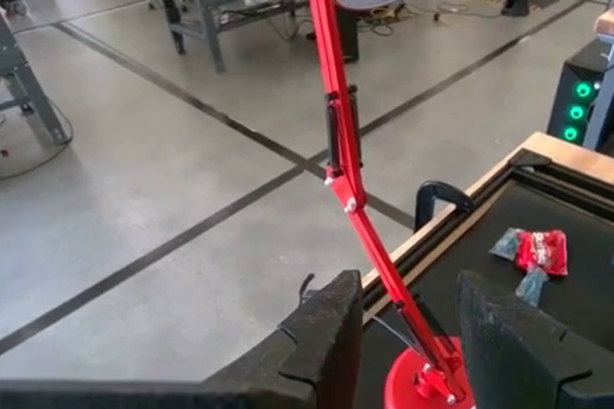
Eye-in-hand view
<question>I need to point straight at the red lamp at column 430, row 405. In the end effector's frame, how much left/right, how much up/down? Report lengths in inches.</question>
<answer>2.0 in right / 11.8 in down</answer>
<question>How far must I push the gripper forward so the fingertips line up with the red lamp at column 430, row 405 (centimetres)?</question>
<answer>around 28.6 cm</answer>
